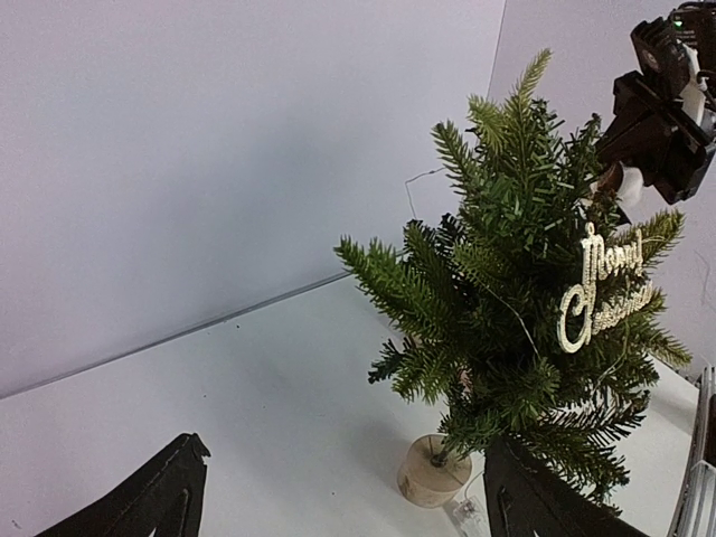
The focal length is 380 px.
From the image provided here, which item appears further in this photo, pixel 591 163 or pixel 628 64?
pixel 628 64

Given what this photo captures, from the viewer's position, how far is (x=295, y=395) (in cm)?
47.8

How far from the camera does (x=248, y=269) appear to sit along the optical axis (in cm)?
59.6

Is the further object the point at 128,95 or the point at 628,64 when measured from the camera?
the point at 628,64

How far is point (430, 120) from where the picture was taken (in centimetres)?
72.5

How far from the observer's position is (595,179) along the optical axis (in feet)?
0.63

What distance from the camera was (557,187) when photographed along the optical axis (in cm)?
18.7

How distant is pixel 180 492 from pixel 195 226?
1.508 feet

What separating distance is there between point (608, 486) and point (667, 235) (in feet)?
0.57

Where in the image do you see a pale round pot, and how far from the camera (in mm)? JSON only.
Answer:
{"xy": [434, 470], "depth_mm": 354}

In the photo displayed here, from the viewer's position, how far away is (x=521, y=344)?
18.1cm

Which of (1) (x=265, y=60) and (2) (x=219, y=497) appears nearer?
(2) (x=219, y=497)

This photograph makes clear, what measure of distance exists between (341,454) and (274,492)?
9.3cm

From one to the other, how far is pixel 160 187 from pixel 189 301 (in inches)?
7.48

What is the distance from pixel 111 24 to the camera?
0.29m

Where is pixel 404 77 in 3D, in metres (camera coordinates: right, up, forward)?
(0.100, 0.327, 0.618)

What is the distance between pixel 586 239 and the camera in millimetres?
161

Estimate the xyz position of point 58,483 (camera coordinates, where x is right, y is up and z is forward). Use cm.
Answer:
(-32.8, -25.1, 29.5)
